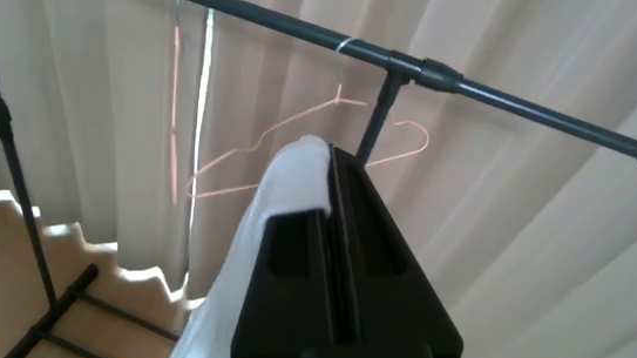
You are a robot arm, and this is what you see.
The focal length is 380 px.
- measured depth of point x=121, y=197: 46.3 inches.
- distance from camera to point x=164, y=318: 54.2 inches.
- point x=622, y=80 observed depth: 24.5 inches.
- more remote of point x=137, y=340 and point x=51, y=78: Point x=137, y=340.
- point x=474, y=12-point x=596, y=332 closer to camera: Point x=474, y=12.
